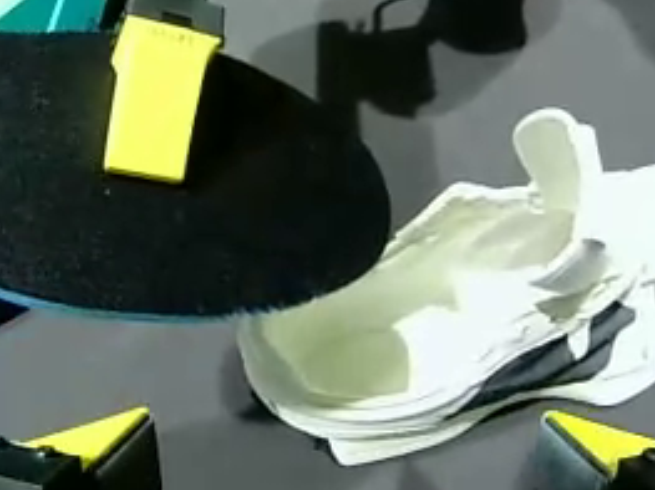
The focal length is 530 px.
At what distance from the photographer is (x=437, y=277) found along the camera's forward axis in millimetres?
265

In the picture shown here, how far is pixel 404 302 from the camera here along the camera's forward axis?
10.56 inches

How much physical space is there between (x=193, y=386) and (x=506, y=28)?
38.7 cm

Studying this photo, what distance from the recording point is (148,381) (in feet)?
1.198

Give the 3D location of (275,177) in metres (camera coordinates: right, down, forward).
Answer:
(-0.015, -0.019, 0.151)

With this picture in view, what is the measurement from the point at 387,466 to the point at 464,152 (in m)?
0.221

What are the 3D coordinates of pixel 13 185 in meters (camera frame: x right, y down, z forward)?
(-0.075, -0.013, 0.108)

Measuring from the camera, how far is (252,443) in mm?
316

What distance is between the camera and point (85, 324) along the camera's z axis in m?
0.414

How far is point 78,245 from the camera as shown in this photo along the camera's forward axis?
0.372 ft

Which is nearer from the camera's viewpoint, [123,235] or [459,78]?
[123,235]

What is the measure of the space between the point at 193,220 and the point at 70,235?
0.105ft

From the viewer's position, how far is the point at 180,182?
134mm

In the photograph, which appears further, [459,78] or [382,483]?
[459,78]

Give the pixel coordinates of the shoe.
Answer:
(539,287)

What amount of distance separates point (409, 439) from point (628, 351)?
125 mm

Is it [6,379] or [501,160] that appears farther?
[6,379]

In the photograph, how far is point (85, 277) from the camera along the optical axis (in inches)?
4.39
